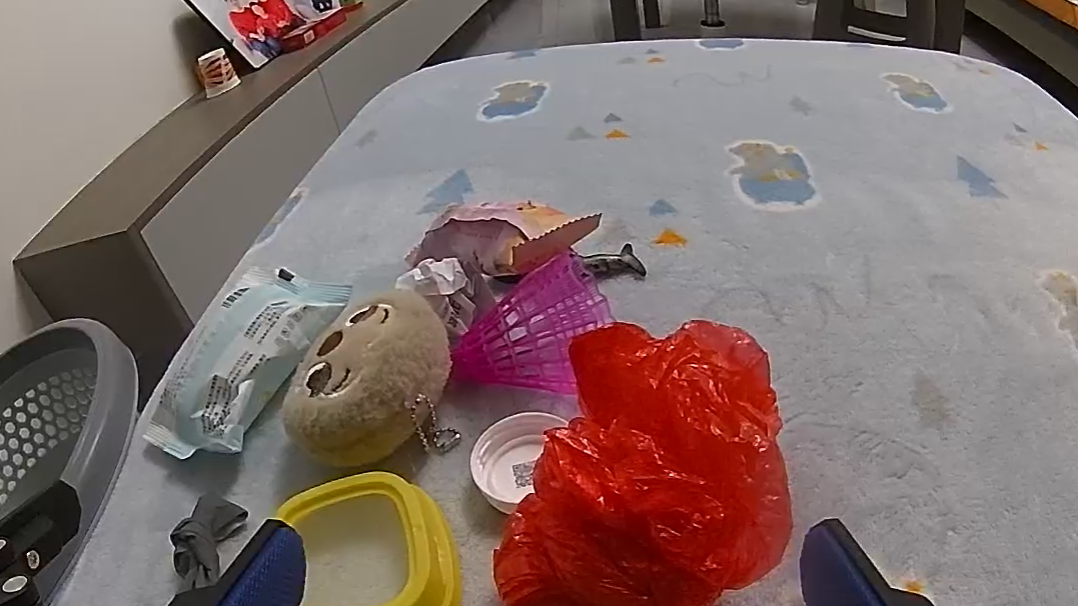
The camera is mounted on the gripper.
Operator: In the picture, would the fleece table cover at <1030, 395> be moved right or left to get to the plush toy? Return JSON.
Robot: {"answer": "left"}
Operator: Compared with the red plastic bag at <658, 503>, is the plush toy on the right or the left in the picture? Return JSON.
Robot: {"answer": "left"}
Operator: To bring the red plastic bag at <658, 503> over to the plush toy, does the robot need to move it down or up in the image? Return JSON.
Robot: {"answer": "up"}
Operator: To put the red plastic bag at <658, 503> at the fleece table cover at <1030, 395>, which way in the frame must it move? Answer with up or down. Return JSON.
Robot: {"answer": "up"}
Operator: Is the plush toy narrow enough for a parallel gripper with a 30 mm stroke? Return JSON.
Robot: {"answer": false}
